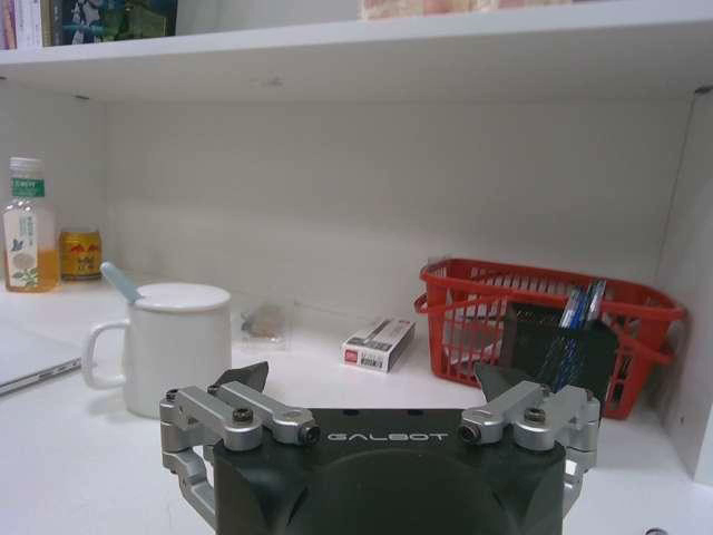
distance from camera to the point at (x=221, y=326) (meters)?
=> 0.366 meters
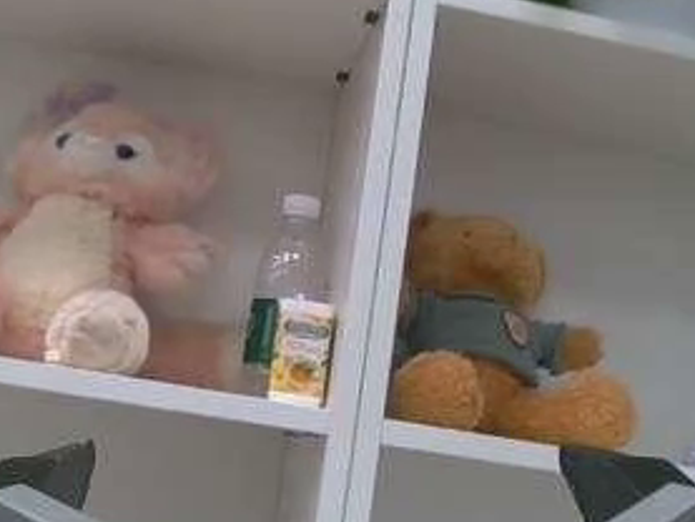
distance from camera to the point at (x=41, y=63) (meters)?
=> 0.934 meters
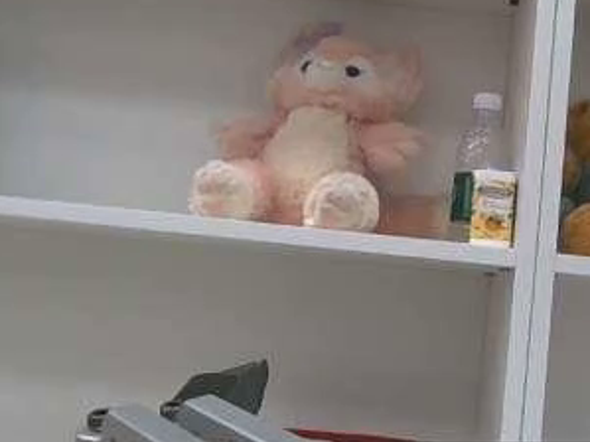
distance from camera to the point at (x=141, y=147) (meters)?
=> 1.019 meters
